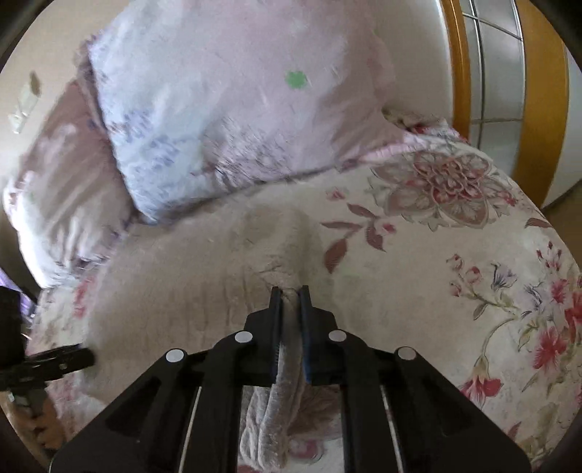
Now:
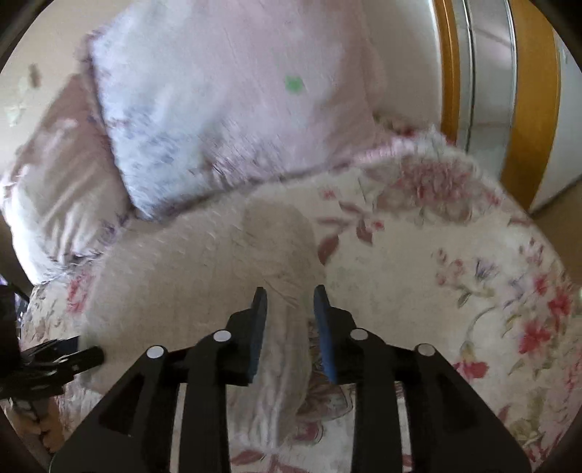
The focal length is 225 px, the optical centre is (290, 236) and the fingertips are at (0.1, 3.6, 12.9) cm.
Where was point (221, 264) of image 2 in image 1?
[221, 270]
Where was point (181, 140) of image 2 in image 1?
[181, 142]
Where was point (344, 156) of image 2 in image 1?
[353, 154]
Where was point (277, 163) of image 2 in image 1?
[283, 163]
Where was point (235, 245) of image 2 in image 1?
[235, 250]
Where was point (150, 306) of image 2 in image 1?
[149, 313]
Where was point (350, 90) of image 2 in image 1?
[356, 84]
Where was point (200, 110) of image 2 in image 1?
[199, 110]
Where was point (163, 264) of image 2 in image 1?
[163, 269]
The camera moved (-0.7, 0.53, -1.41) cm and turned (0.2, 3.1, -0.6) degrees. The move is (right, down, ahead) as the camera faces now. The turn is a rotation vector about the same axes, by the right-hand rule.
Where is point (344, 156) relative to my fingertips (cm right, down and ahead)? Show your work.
In image 1: (353, 154)
Lens distortion: small
With the camera's turn undone = (353, 154) rotated by (-0.2, -3.1, 0.6) degrees = (341, 157)
Parallax in x = 341 − 344 = -3 px, too small to triangulate
Estimated depth ≈ 29.7 cm
Right of the camera ≈ 7.6 cm
Down from the camera ≈ -11.3 cm
From the fingertips = (right, down, depth) − fingertips = (7.6, -11.3, 29.7) − (0.1, 3.6, 12.9) = (7.5, -14.9, 16.8) cm
Between the fingers? no
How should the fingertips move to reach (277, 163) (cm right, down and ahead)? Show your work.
In image 1: (283, 163)
Lens distortion: small
With the camera's turn undone = (283, 163) rotated by (-0.2, -3.1, 0.6) degrees = (272, 164)
Parallax in x = 272 − 277 = -5 px, too small to triangulate
Estimated depth ≈ 28.6 cm
Right of the camera ≈ -1.7 cm
Down from the camera ≈ -9.7 cm
From the fingertips = (right, down, depth) − fingertips = (-1.7, -9.7, 28.6) − (0.1, 3.6, 12.9) = (-1.8, -13.3, 15.7) cm
Between the fingers? no
